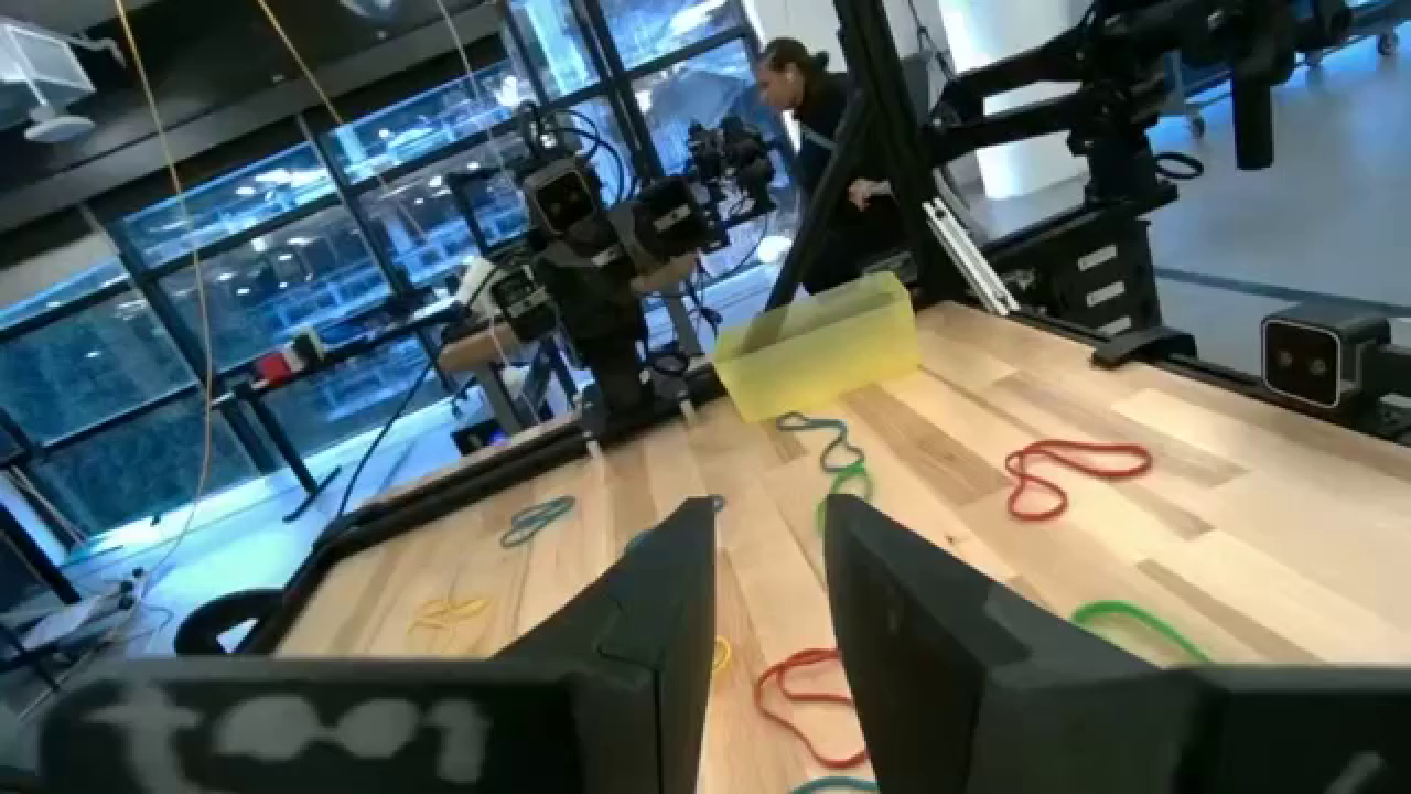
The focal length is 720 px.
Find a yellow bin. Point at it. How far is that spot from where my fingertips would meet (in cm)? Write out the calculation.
Where the fingertips would meet: at (776, 529), depth ~ 11.0 cm
Yellow bin: at (825, 345), depth ~ 64.1 cm
Ahead = object depth - fingertip depth = 64.1 - 11.0 = 53.1 cm
Right of the fingertips ~ 9.3 cm
Down from the fingertips ~ -7.2 cm
Distance = sqrt(ahead**2 + right**2 + down**2) = sqrt(53.1**2 + 9.3**2 + (-7.2)**2) = 54.4 cm
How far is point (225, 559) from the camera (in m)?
3.60
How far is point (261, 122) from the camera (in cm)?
393.4
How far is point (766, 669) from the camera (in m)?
0.37
